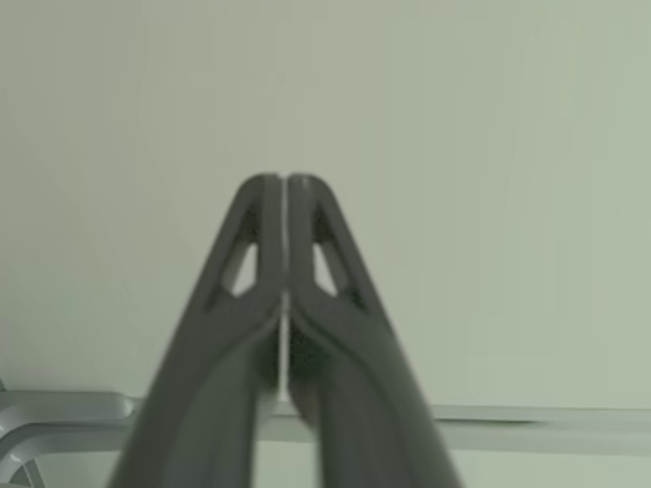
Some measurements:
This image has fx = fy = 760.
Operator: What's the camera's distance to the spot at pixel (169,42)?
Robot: About 0.612 metres
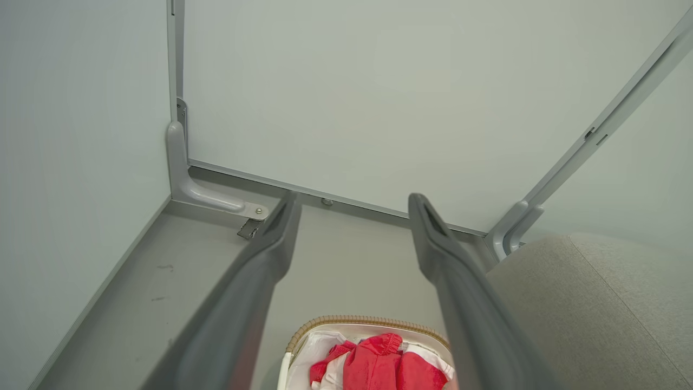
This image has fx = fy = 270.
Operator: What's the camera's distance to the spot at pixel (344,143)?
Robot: About 0.660 metres
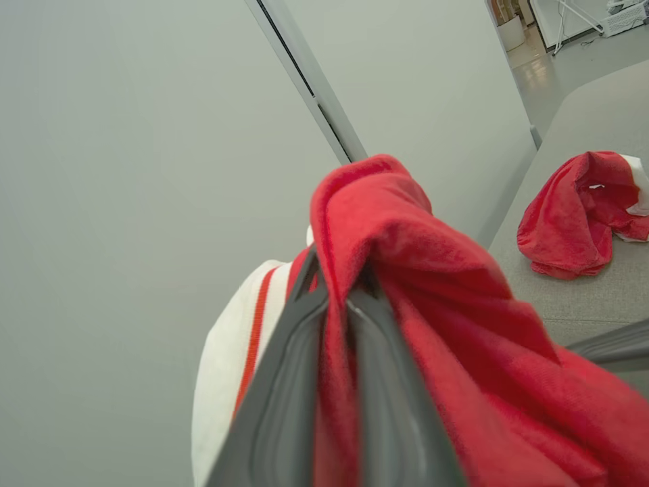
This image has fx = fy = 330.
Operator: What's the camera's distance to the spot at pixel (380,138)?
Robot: About 0.724 metres
